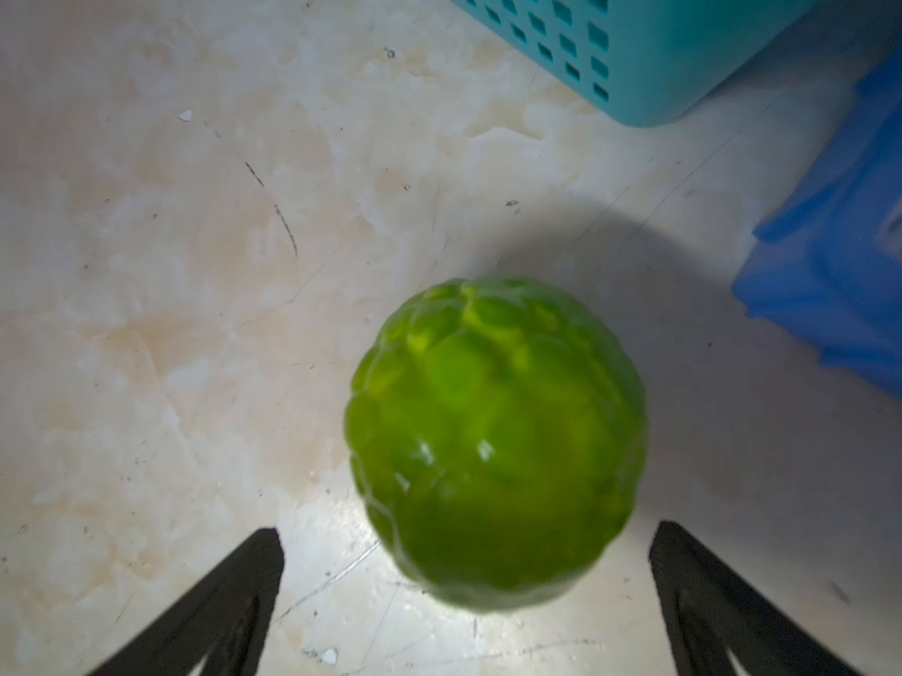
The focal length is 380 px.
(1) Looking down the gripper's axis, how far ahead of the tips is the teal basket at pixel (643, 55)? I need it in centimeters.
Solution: 4.7
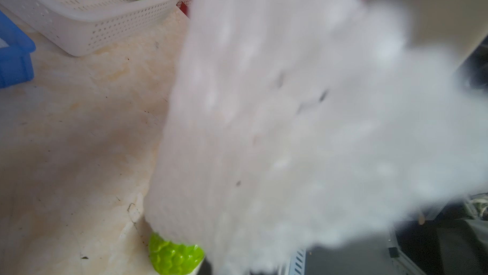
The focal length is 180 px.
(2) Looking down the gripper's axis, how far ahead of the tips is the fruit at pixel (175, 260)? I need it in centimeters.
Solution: 6.4
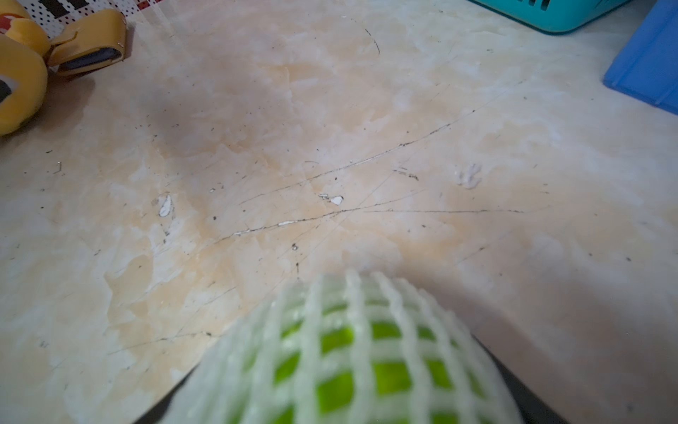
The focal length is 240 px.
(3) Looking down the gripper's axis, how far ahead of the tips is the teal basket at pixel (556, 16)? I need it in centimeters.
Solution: 15.6
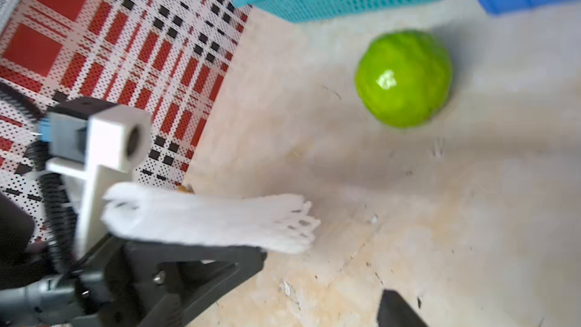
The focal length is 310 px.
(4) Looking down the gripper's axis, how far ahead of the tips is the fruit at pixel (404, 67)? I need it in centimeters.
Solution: 16.7
